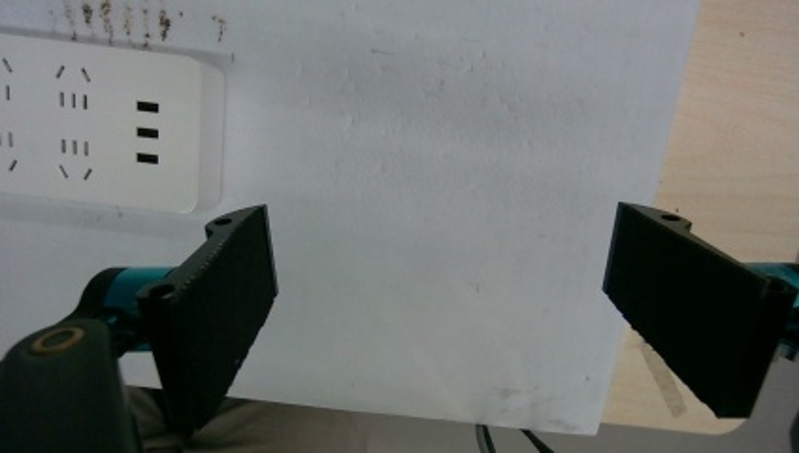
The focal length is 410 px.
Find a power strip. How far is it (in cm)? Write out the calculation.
Position in the image: (112, 112)
Edge pixels: (100, 202), (117, 48)
Apparent size = sqrt((117 - 100)^2 + (202 - 48)^2) = 155 px
Real size: about 8.5 cm
Distance from the camera = focal length * real size / apparent size = 410 * 8.5 / 155 = 22.5 cm
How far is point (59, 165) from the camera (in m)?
0.228
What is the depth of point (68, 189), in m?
0.230
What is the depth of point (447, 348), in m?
0.273
